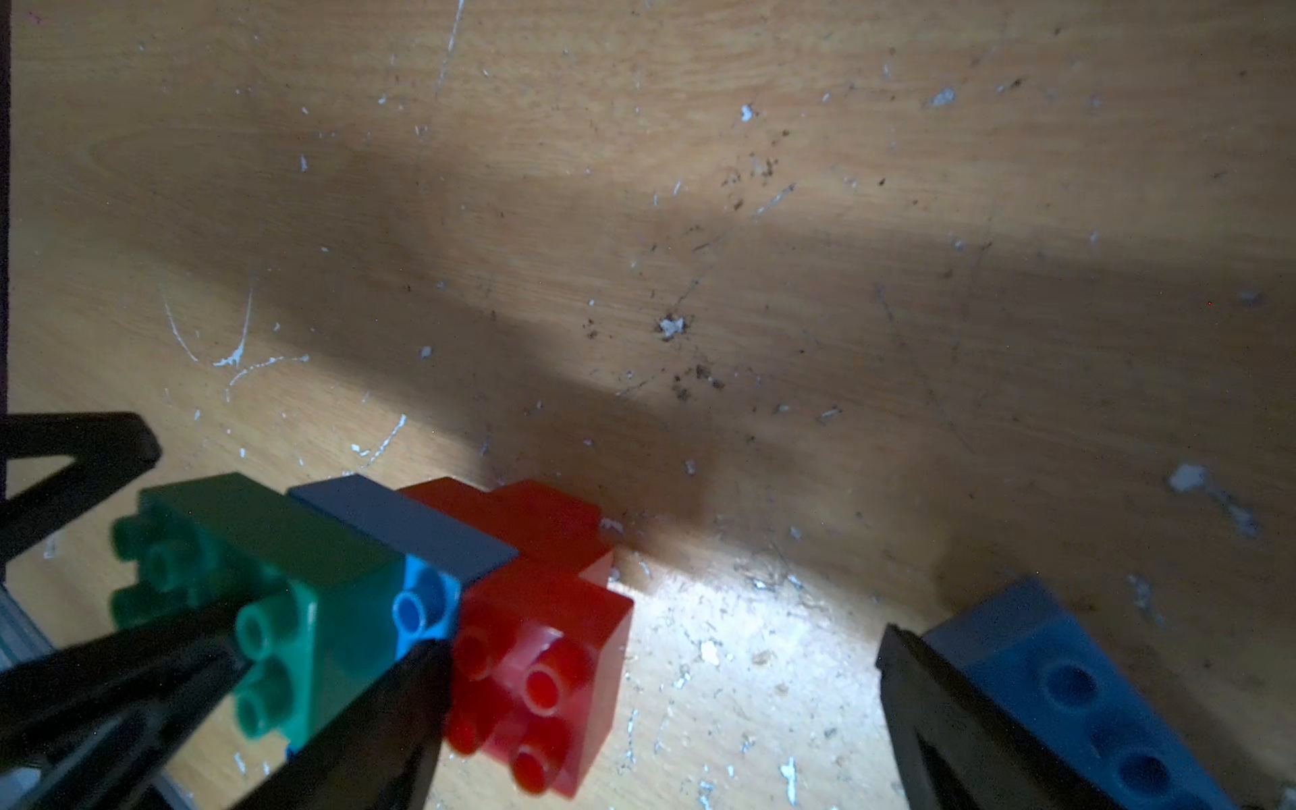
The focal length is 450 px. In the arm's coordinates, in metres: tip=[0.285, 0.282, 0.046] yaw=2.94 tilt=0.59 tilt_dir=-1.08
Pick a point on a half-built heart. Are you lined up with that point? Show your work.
Half-built heart: pixel (532, 615)
Where the gripper would land: (709, 587)
Gap right in the picture: about -0.018 m
Gap up in the picture: about 0.013 m (measured parallel to the ground, though from here the point appears below the landing spot)
Picture right, in the arm's axes = (cos(yaw), sin(yaw)) = (cos(2.94), sin(2.94)) = (-0.980, 0.200)
Picture up, in the arm's axes = (-sin(yaw), cos(yaw)) = (-0.200, -0.980)
Move = gap right * picture right + gap up * picture up = -0.018 * (-0.980, 0.200) + 0.013 * (-0.200, -0.980) = (0.015, -0.016) m
New position = tip + move = (0.285, 0.282) + (0.015, -0.016) = (0.300, 0.266) m
Length of the move = sqrt(0.015^2 + (-0.016)^2) = 0.022 m
Lined up (within 0.02 m)? 0.022 >= 0.02, so no
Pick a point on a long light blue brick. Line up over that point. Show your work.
Long light blue brick: pixel (1072, 688)
Where the gripper would land: (709, 587)
Gap right in the picture: about 0.075 m
Gap up in the picture: about 0.003 m
Picture right, in the arm's axes = (cos(yaw), sin(yaw)) = (cos(2.94), sin(2.94)) = (-0.980, 0.200)
Picture up, in the arm's axes = (-sin(yaw), cos(yaw)) = (-0.200, -0.980)
Move = gap right * picture right + gap up * picture up = 0.075 * (-0.980, 0.200) + 0.003 * (-0.200, -0.980) = (-0.074, 0.012) m
New position = tip + move = (0.285, 0.282) + (-0.074, 0.012) = (0.211, 0.294) m
Length of the move = sqrt((-0.074)^2 + 0.012^2) = 0.075 m
Lined up to begin with (within 0.02 m)? 0.075 >= 0.02, so no
